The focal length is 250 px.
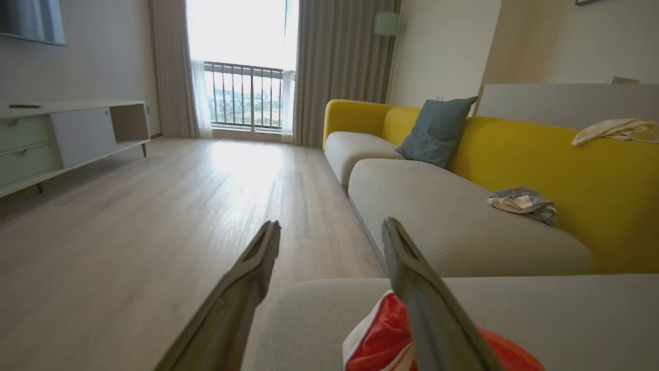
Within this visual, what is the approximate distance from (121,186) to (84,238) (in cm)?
68.2

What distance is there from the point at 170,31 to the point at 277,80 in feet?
4.122

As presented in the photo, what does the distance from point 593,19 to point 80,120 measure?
282.9 centimetres

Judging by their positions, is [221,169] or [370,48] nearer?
[221,169]

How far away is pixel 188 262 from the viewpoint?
102.6cm

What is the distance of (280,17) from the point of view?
117.86 inches

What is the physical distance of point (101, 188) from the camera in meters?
1.600

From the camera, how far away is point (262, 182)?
196.2cm

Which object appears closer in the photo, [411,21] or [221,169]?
[221,169]

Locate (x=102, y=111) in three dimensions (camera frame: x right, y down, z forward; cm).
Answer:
(-148.5, -48.1, 161.5)

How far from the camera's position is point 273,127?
3462mm

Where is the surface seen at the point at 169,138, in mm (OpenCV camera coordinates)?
(-1909, -545, 3012)

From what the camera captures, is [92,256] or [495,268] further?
[92,256]

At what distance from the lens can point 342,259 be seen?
1139 mm

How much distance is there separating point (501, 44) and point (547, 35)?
0.247 m

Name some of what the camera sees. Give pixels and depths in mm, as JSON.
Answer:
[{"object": "yellow backrest", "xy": [540, 154], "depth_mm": 968}, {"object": "dark cushion", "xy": [437, 131], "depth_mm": 1487}]

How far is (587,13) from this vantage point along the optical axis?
3.924ft

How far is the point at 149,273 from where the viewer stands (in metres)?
0.940
